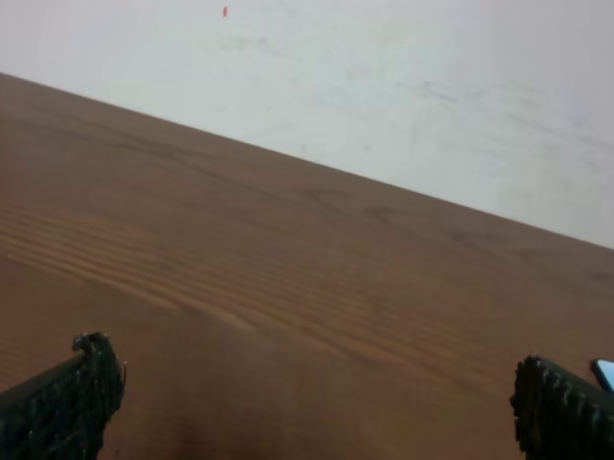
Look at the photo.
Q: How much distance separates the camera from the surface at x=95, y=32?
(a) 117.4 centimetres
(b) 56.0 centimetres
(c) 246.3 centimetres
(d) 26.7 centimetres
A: b
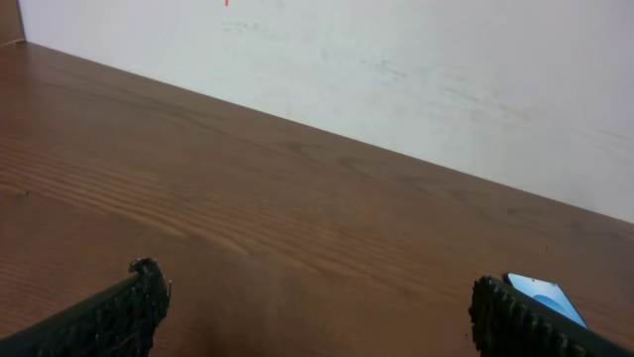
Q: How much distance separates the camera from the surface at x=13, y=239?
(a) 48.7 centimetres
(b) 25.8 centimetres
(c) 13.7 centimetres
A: b
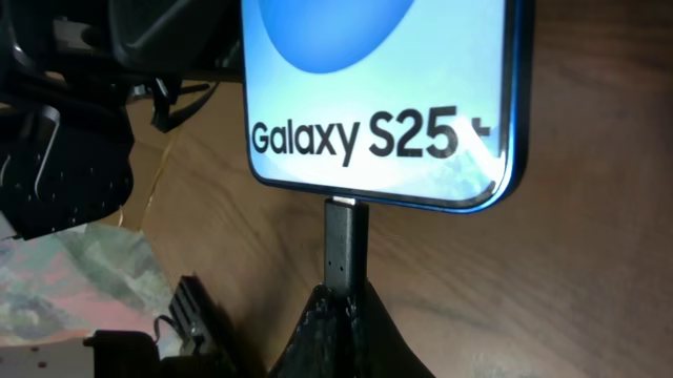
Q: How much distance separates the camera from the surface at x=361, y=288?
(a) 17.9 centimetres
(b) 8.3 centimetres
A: b
